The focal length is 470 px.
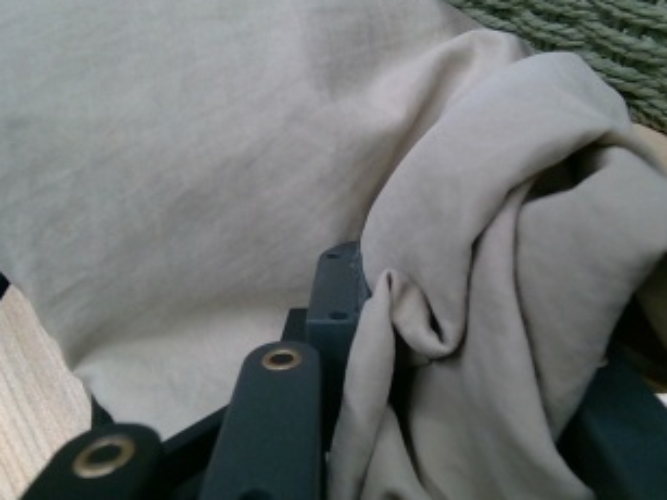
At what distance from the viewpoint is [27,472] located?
0.13 metres

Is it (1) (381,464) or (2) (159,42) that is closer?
(1) (381,464)

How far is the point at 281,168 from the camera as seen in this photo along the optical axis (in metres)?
0.10

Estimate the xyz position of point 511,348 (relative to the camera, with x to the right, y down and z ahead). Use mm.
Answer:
(24, 13, 62)

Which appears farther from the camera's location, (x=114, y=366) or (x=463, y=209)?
(x=114, y=366)

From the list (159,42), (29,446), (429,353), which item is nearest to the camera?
(429,353)

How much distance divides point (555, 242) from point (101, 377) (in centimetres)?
9.9

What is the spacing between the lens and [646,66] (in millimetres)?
135

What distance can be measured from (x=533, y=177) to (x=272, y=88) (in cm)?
6.0

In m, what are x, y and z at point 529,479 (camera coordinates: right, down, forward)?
(0.025, 0.030, 0.059)

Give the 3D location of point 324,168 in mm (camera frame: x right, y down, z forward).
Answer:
(-2, -18, 103)

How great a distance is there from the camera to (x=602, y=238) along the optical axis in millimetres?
55

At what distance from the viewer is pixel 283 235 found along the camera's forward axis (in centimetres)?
10.2

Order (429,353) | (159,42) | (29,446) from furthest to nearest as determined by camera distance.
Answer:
(29,446) → (159,42) → (429,353)

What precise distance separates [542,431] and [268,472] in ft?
0.11

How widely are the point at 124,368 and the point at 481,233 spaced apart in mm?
84

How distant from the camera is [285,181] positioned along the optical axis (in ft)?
0.33

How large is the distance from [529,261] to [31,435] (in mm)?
140

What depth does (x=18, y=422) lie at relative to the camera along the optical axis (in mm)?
138

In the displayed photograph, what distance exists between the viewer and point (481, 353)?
0.216ft

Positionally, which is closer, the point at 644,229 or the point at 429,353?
the point at 644,229

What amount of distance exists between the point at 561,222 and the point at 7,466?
0.15 m

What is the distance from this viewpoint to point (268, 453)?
57mm
